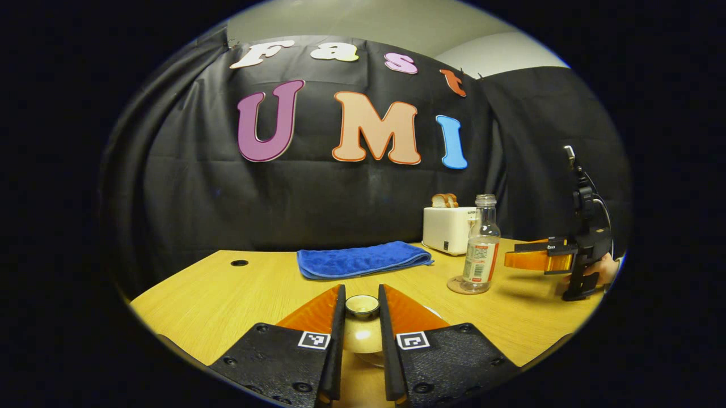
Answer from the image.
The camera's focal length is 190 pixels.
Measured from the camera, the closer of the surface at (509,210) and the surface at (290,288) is the surface at (290,288).
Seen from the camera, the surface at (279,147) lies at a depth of 53.8 cm.
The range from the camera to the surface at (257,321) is 17.9 cm.
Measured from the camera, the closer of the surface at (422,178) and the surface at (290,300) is the surface at (290,300).
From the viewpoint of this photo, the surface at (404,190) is 66.9 cm away.
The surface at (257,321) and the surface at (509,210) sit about 123.5 cm from each other.
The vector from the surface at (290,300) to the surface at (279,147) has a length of 51.9 cm.
